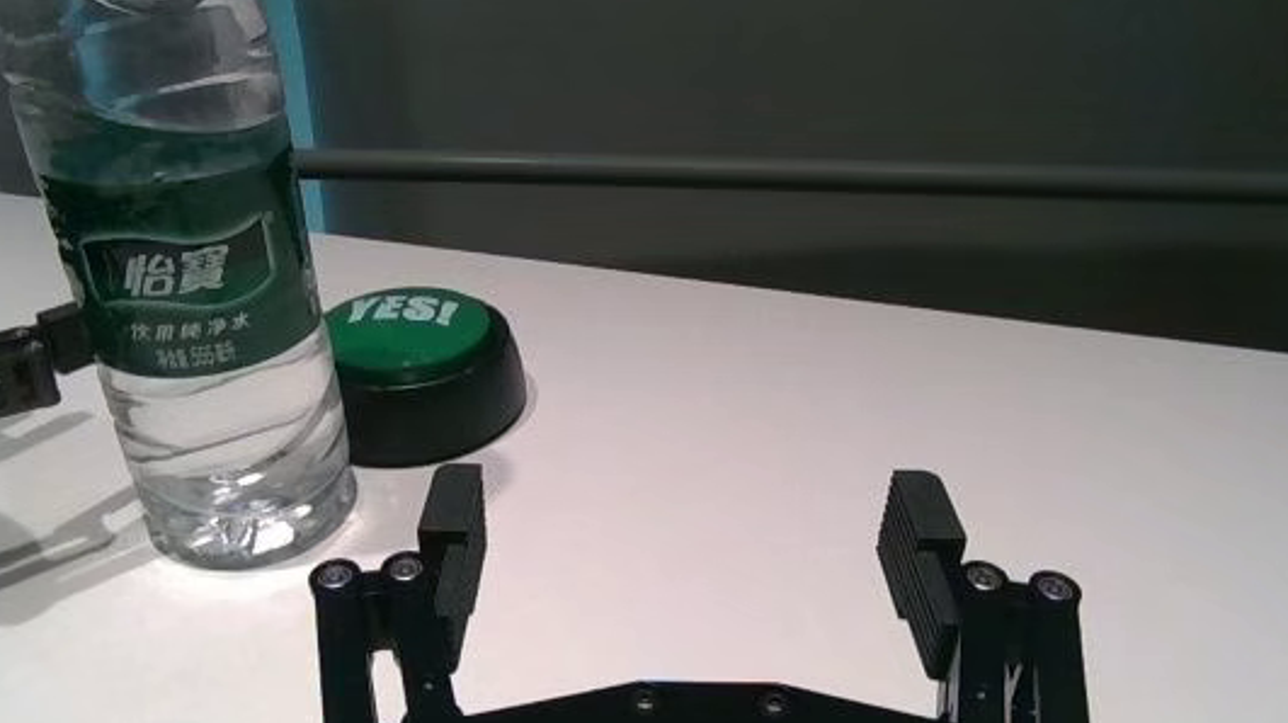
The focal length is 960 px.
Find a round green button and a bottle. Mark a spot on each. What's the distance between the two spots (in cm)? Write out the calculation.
Round green button: at (391, 336), depth ~ 33.4 cm
Bottle: at (134, 40), depth ~ 21.0 cm
Gap in the image plane ~ 6.6 cm
Depth gap = 33.4 - 21.0 = 12.4 cm
Distance = sqrt(gap in the image plane**2 + depth gap**2) = sqrt(6.6**2 + 12.4**2) = 14.0 cm
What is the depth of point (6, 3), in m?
0.21
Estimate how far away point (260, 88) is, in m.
0.23
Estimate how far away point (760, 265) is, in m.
0.97
